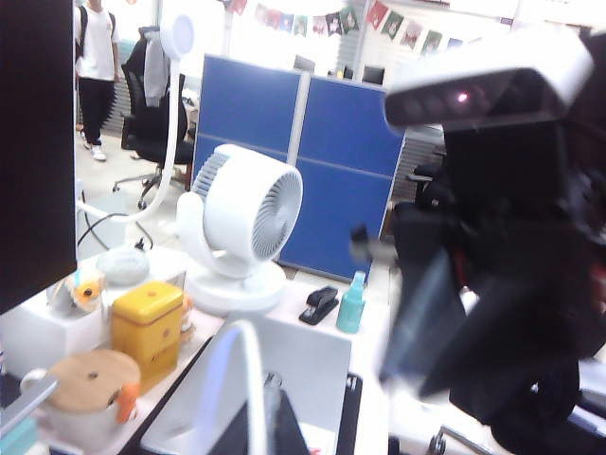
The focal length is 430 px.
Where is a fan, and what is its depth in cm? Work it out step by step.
Pixel: (239, 212)
Edge pixels: (216, 314), (249, 151)
Size in the image = √((249 - 216)² + (314 - 151)²) = 166 px
Real size ≈ 30.8 cm
Depth = focal length × real size / size in the image = 430 × 30.8 / 166 = 79.8 cm
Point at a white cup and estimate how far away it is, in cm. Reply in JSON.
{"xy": [87, 430], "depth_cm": 47.8}
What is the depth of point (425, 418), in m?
1.719
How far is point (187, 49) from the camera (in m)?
0.624
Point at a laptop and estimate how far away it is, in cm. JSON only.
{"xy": [306, 359], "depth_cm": 69.7}
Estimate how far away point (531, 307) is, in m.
0.172
